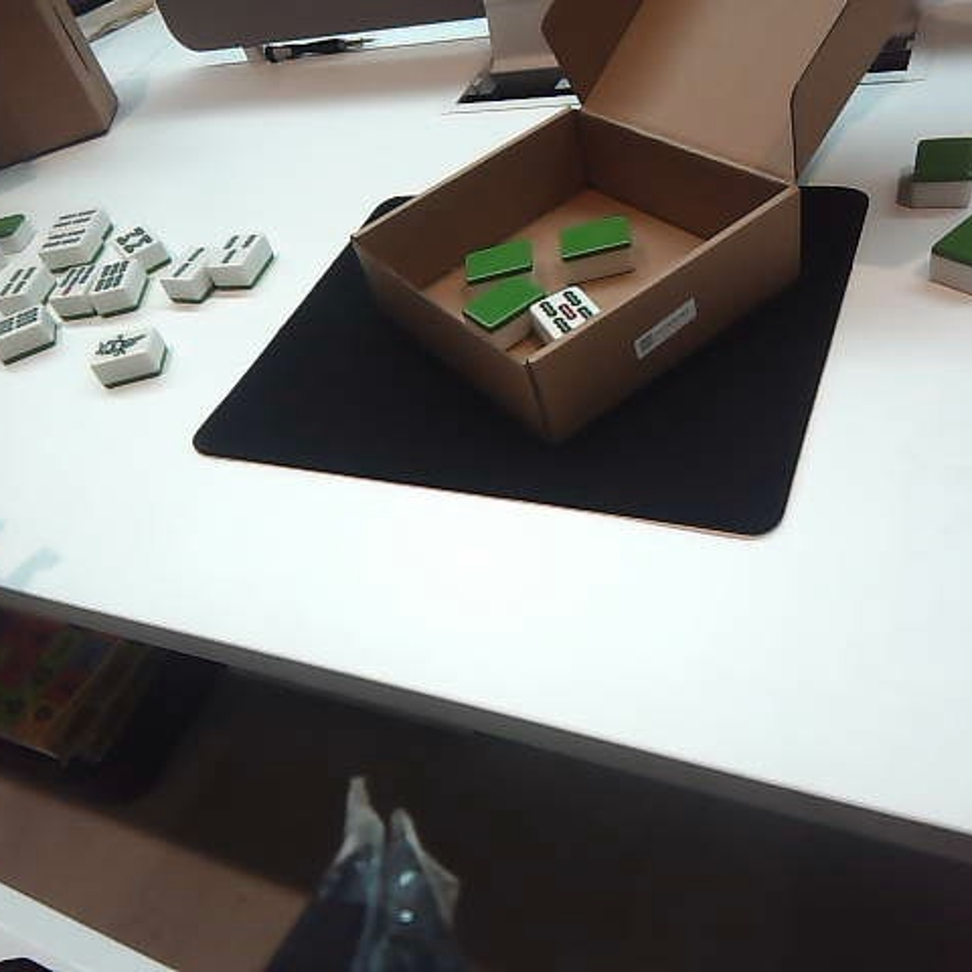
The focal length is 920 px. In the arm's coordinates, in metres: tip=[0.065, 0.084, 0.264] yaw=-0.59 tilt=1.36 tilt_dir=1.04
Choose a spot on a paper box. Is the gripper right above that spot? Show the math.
Paper box: at (685, 322)
Spot straight below the gripper: below the picture
Gap right in the picture: about 0.066 m
Gap up in the picture: about 0.380 m
Picture right, in the arm's axes = (cos(yaw), sin(yaw)) = (cos(-0.59), sin(-0.59)) = (0.831, -0.556)
Picture up, in the arm's axes = (-sin(yaw), cos(yaw)) = (0.556, 0.831)
Move = gap right * picture right + gap up * picture up = 0.066 * (0.831, -0.556) + 0.380 * (0.556, 0.831) = (0.266, 0.279) m
New position = tip + move = (0.065, 0.084) + (0.266, 0.279) = (0.331, 0.363) m
Distance to move = sqrt(0.266^2 + 0.279^2) = 0.385 m
Lined up (within 0.02 m)? 0.385 >= 0.02, so no
